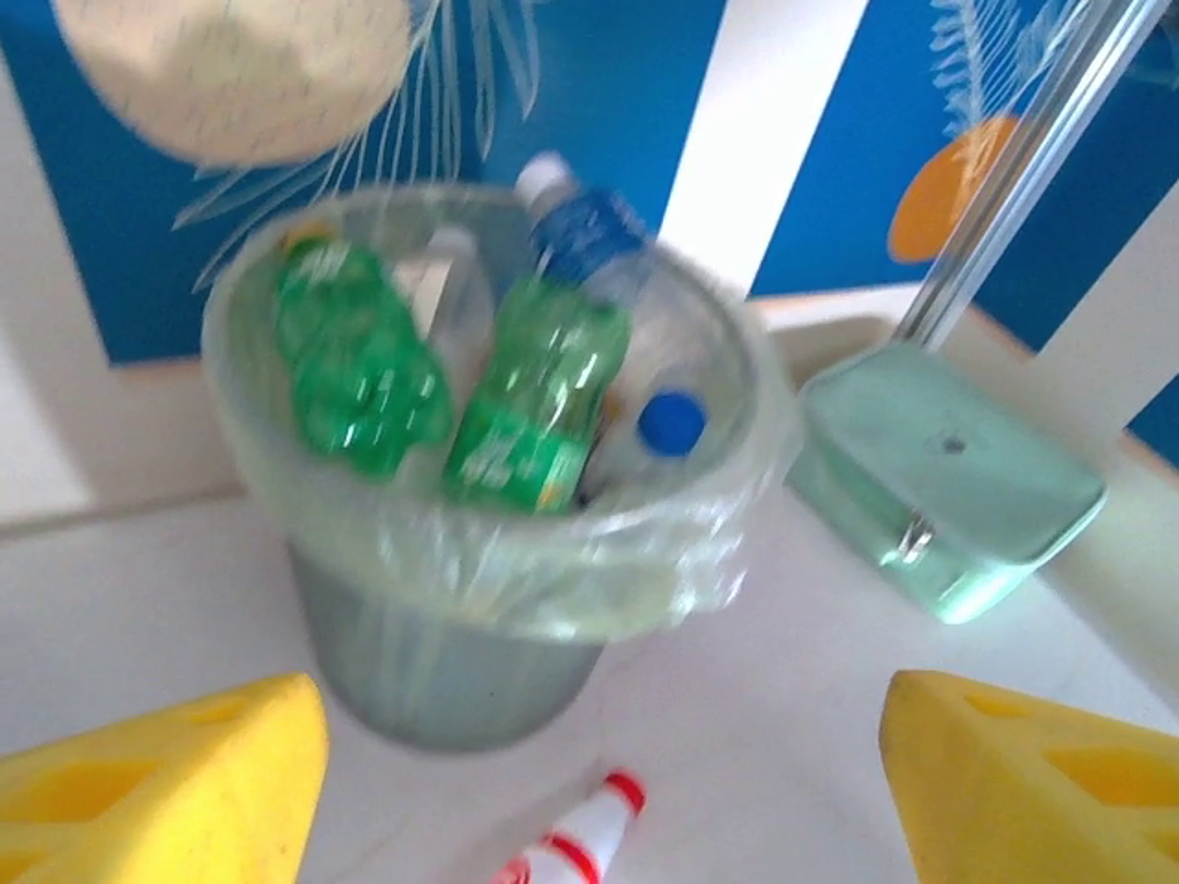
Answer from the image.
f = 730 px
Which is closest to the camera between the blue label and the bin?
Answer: bin
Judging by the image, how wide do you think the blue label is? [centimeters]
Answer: 5.4
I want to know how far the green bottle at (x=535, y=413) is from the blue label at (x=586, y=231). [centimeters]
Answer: 12.6
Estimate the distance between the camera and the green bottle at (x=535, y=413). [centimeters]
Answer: 31.6
